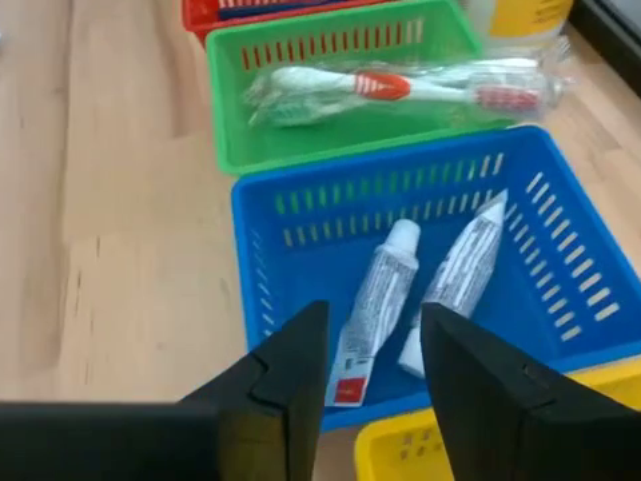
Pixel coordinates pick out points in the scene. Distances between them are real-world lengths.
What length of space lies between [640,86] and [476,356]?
31.3 cm

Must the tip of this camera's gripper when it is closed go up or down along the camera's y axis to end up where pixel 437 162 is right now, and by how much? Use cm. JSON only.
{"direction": "up", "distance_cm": 5.7}

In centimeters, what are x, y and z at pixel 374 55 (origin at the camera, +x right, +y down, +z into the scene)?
(3.6, -12.1, 28.3)

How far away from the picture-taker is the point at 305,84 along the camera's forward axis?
254 mm

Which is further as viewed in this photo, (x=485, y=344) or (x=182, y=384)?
(x=182, y=384)

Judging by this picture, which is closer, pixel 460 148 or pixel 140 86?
pixel 460 148

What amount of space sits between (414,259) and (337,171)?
2.26 inches

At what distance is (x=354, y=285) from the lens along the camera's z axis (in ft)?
0.743

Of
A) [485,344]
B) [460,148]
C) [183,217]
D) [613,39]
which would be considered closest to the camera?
[485,344]

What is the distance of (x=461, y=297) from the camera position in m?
0.198

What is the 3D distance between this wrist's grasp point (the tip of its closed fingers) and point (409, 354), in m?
0.092

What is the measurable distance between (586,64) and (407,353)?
26.5 centimetres

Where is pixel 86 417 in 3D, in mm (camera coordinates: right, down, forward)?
(-18, 14, 35)

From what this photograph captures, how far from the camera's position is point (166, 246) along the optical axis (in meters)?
0.251

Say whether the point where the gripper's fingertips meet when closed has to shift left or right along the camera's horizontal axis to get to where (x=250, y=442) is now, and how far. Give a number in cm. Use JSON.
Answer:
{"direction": "left", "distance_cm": 2.3}

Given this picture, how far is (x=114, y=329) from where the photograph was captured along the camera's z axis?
0.745ft

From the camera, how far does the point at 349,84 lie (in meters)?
0.240

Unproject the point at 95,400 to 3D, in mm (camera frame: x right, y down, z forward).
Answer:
(-106, 76, 209)

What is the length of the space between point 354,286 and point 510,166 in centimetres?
10.2

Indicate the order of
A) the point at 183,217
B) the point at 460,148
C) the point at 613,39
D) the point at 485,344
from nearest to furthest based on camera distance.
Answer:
the point at 485,344, the point at 460,148, the point at 183,217, the point at 613,39

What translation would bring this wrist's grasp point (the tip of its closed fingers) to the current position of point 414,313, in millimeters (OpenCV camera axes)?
(31, 17, 108)

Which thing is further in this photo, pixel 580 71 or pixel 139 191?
pixel 580 71

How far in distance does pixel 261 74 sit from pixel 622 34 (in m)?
0.256

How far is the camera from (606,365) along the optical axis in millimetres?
148

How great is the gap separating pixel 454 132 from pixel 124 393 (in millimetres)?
201

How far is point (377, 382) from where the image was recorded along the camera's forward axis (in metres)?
0.201

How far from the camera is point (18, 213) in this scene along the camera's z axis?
270mm
